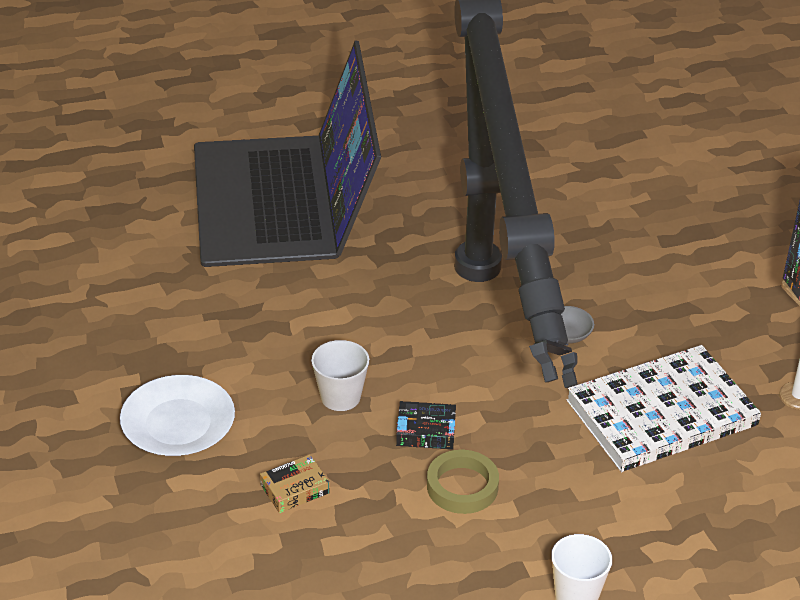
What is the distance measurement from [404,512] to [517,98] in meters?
1.078

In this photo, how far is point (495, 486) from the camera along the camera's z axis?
2472 millimetres

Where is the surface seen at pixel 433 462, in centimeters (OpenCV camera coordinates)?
(4.9, 23.9, 250.6)

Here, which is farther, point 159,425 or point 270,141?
point 270,141

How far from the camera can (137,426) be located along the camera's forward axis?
8.427 feet

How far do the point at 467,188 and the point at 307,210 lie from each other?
0.365 m

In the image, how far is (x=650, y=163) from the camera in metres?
3.112

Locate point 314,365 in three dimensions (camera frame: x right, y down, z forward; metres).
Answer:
(-0.129, 0.099, 2.576)

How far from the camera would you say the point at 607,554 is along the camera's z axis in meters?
2.301

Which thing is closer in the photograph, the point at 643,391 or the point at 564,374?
the point at 564,374

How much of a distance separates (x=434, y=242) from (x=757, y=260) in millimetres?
551

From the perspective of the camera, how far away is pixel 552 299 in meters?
2.325

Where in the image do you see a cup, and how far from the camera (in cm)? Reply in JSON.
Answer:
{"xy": [580, 567], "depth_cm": 235.0}

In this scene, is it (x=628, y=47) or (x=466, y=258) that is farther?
(x=628, y=47)

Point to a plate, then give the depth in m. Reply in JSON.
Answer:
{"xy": [177, 415], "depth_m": 2.596}

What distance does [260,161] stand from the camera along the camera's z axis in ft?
10.076

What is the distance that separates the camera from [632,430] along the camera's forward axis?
2.560 m

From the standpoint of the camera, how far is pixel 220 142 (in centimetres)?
311.4

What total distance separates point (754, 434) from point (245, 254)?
0.892m
